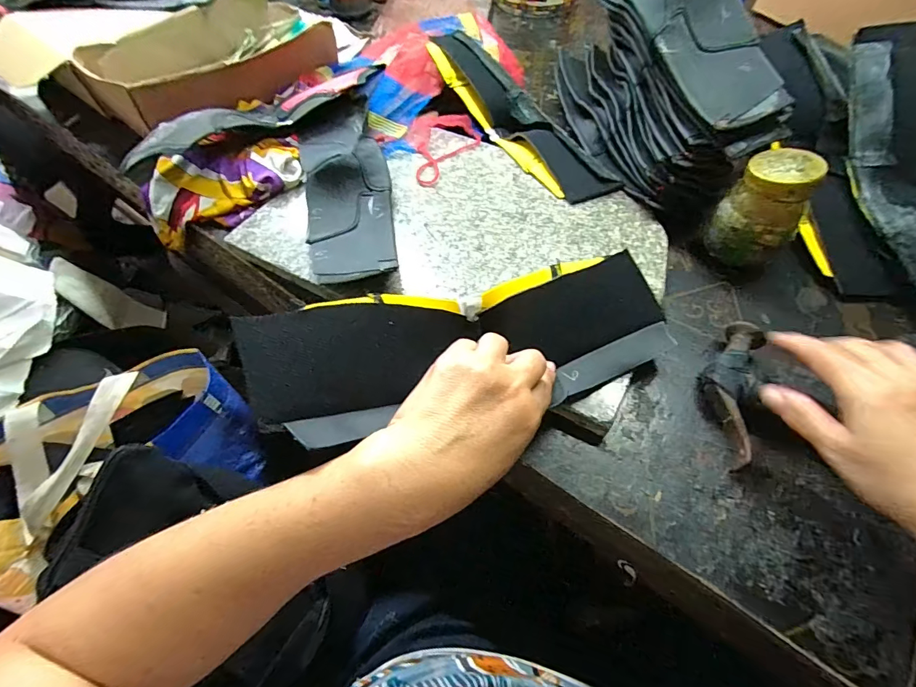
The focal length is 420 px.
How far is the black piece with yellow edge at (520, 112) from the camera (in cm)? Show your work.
Edges: (430, 38), (594, 198)
Real size ≈ 26.9 cm
Size in pixels = √((594 − 430)² + (198 − 38)²) = 229 px
Depth = focal length × real size / size in pixels = 420 × 26.9 / 229 = 49.3 cm
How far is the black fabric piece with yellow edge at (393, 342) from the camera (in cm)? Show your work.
Edges: (247, 390), (664, 314)
Real size ≈ 31.2 cm
Size in pixels = √((664 − 247)² + (390 − 314)²) = 424 px
Depth = focal length × real size / size in pixels = 420 × 31.2 / 424 = 30.9 cm
